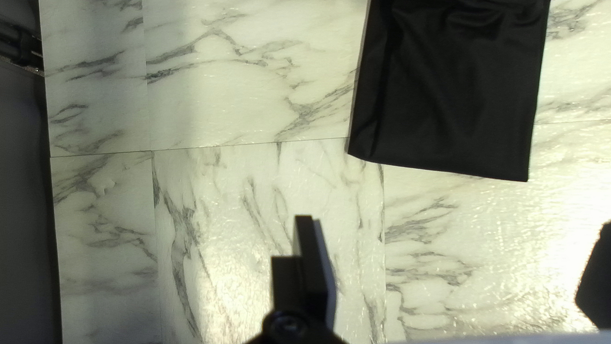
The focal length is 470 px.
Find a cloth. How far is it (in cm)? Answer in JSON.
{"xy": [448, 75], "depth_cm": 54.6}
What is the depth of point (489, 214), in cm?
56.5
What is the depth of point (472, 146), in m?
0.552
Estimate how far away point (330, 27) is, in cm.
58.6
